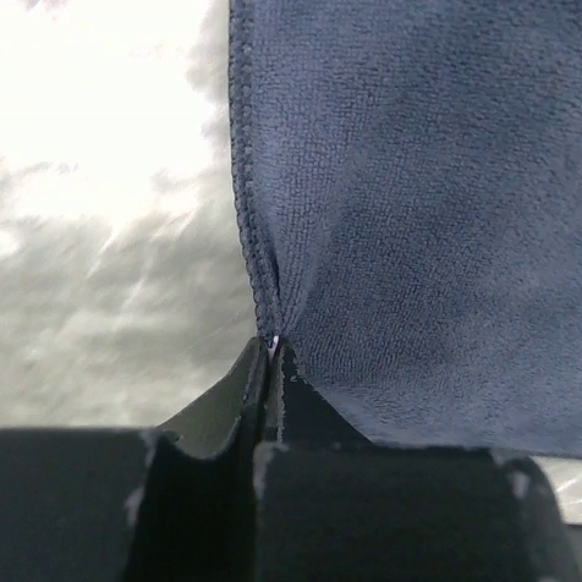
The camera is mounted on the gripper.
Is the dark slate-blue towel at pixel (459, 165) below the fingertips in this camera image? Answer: no
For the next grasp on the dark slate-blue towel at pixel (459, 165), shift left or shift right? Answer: right
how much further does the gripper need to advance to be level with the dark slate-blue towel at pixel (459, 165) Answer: approx. 0.02 m
